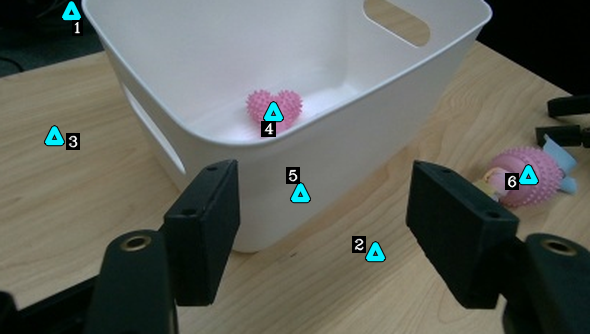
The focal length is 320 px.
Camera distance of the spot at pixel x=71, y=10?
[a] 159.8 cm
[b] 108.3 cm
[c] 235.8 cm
a
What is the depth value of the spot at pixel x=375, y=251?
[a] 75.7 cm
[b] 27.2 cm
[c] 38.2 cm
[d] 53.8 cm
b
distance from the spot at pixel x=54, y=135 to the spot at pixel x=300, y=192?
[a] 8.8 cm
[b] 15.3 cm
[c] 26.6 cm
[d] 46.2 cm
c
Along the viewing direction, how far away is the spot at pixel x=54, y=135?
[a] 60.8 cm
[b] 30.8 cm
b
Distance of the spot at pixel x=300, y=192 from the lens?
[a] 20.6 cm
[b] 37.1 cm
a
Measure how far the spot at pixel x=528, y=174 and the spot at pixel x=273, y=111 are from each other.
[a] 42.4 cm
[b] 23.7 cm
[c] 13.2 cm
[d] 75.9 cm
b
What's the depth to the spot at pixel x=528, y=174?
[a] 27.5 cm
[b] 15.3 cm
a
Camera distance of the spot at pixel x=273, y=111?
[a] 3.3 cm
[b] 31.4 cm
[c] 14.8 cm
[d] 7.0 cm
b
